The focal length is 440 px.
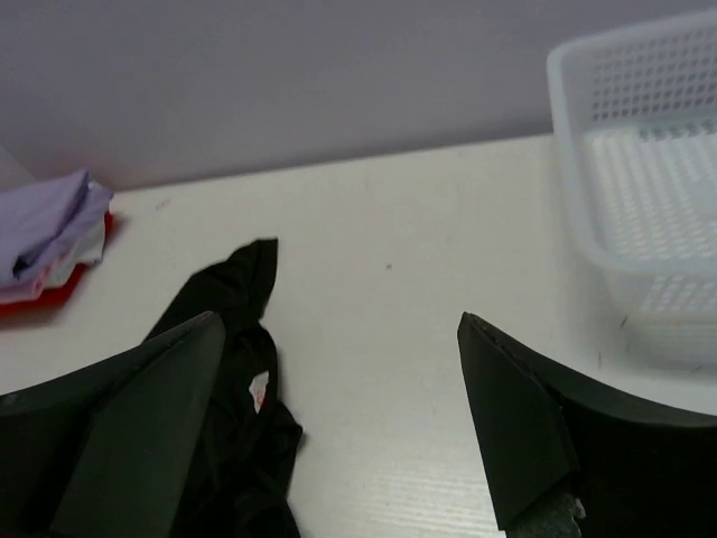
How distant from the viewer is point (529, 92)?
549 mm

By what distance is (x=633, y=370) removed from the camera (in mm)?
337

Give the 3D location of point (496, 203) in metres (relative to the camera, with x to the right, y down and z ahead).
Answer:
(0.159, -0.083, 0.504)

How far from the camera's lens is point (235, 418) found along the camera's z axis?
36.9 centimetres

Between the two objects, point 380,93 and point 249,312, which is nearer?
point 249,312

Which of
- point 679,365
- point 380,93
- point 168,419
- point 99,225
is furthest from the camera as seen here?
point 99,225

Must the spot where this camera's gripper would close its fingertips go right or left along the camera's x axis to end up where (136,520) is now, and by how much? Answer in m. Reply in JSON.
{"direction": "left", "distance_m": 0.041}

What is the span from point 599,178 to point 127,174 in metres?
0.772

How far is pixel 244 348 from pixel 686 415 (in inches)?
16.49

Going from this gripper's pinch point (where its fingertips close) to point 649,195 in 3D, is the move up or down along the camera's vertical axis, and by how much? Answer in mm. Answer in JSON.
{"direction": "up", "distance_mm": 98}

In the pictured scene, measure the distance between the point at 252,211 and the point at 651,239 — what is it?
1.639 feet

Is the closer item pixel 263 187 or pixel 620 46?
pixel 620 46

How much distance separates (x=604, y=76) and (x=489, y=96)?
0.132 m

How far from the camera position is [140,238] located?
0.703 metres

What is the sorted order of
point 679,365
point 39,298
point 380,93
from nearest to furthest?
1. point 679,365
2. point 380,93
3. point 39,298

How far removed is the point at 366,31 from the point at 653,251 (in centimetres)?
40.2

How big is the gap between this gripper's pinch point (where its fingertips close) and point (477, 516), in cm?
23.6

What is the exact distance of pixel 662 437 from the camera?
0.052 meters

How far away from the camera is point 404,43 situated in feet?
1.752

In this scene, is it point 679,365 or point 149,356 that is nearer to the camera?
point 149,356

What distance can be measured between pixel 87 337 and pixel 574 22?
705 millimetres

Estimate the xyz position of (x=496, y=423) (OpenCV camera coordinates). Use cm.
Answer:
(3.5, 3.7, 11.1)

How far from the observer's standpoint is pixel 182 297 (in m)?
0.546

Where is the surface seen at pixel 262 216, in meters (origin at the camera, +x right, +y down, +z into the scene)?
(-0.139, -0.085, 0.633)

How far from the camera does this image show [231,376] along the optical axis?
41.6cm

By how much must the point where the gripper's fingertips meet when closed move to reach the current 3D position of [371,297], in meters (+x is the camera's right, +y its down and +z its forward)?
(0.020, 0.007, 0.320)

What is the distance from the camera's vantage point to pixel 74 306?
63.4cm
